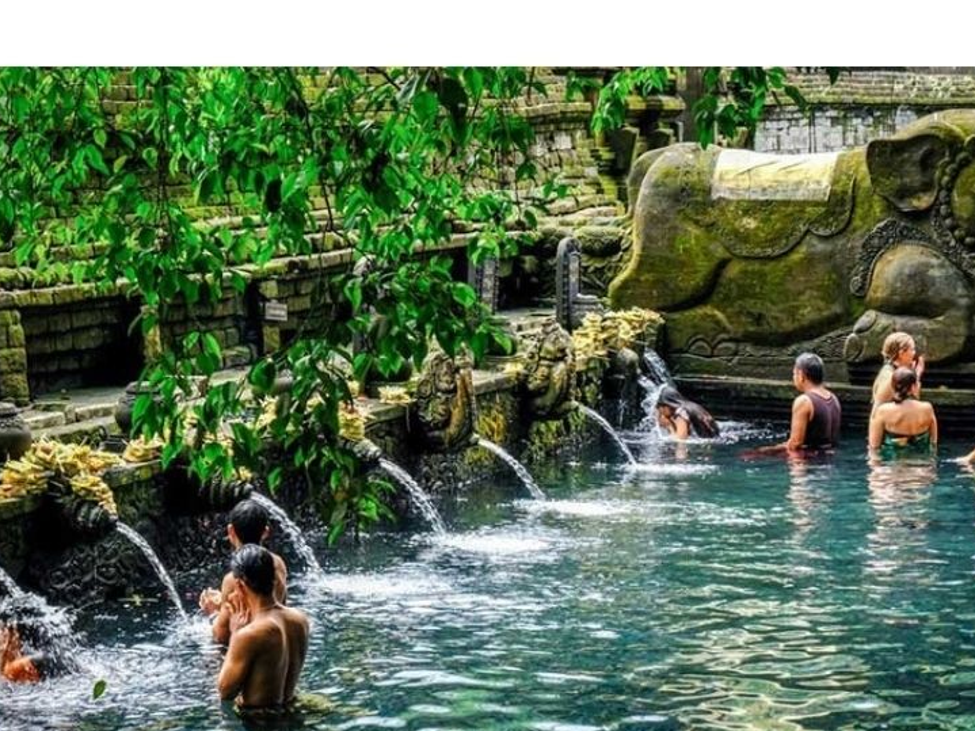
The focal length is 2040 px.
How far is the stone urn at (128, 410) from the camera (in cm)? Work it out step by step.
Edge pixels: (141, 382), (120, 435)
Actual span ≈ 35.0 cm
Span in pixels = √((141 - 120)² + (435 - 382)²) = 57 px
Distance from the camera = focal length · actual span / span in pixels = 2040 · 35.0 / 57 = 1252.6 cm
